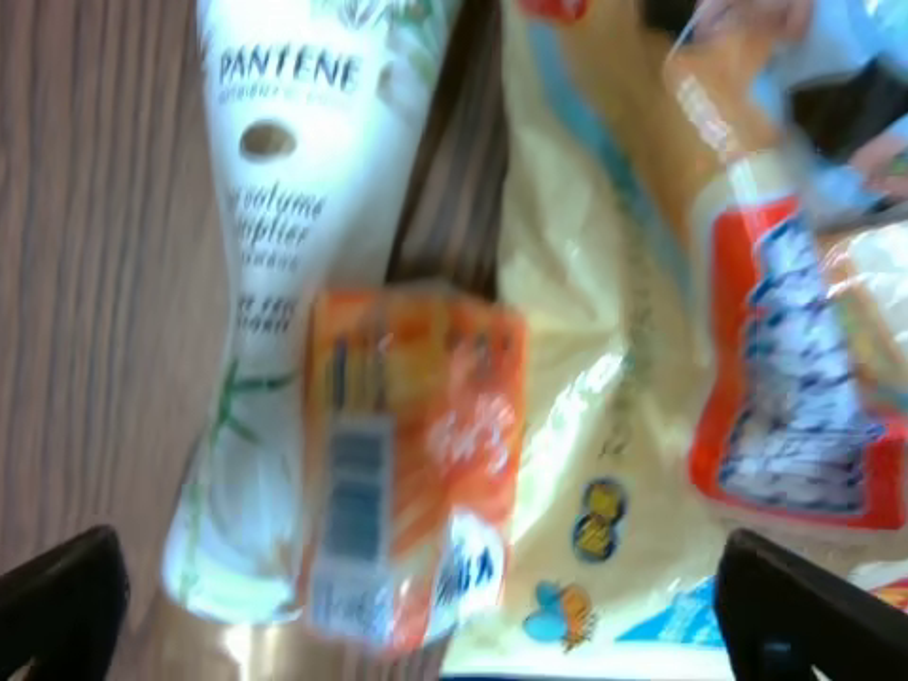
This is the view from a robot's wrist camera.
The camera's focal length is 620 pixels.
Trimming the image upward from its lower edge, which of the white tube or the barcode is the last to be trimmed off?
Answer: The white tube.
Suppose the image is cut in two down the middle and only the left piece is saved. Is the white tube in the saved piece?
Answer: Yes.
